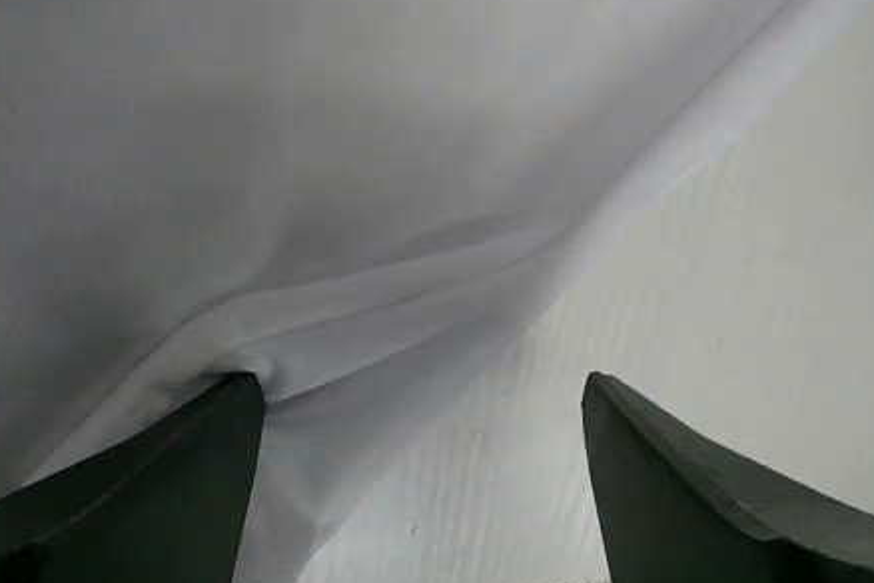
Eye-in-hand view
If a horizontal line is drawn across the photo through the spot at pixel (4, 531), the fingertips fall above it.
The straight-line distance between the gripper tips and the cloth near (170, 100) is 68 millimetres.
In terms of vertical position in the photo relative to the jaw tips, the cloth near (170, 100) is further up.
